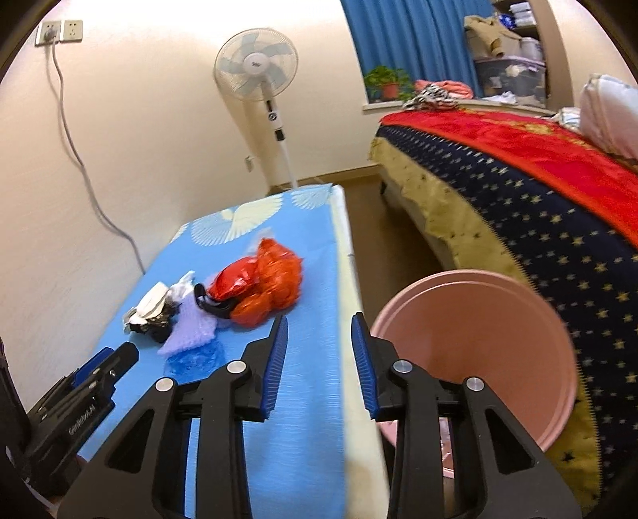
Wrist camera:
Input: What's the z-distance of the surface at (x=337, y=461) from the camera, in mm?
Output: 134 millimetres or so.
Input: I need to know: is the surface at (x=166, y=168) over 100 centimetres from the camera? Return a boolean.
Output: False
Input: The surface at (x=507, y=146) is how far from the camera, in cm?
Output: It's about 27.7 centimetres away.
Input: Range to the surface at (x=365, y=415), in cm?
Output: 17.4 centimetres from the camera.
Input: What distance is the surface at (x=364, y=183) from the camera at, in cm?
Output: I'd say 154.0 centimetres.
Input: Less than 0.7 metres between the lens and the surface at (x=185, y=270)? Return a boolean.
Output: True
